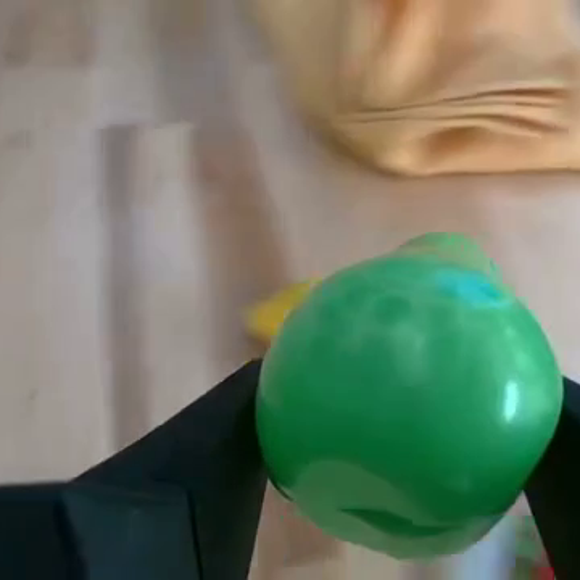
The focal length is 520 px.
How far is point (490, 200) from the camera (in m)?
0.325
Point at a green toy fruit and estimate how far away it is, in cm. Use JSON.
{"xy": [408, 403], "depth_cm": 7.1}
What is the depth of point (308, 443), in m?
0.075
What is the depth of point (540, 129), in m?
0.310
